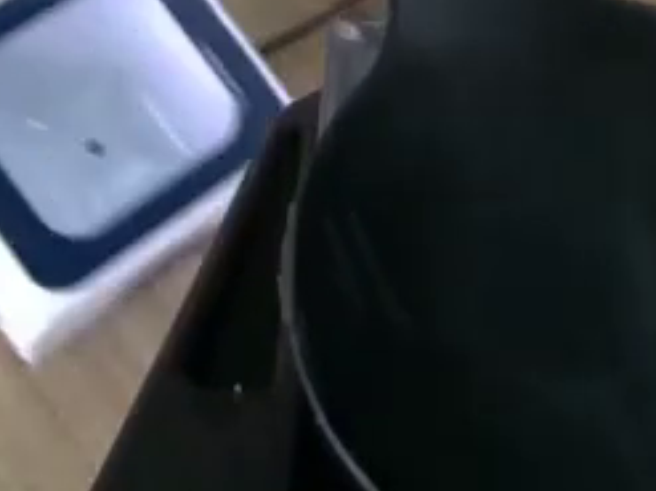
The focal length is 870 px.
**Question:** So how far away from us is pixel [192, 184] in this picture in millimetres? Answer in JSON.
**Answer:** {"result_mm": 250}

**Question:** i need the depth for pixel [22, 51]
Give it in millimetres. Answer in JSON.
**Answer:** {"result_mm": 248}

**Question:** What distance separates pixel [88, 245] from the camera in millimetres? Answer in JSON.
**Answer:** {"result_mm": 247}

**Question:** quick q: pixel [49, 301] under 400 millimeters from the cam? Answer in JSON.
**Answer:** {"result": true}

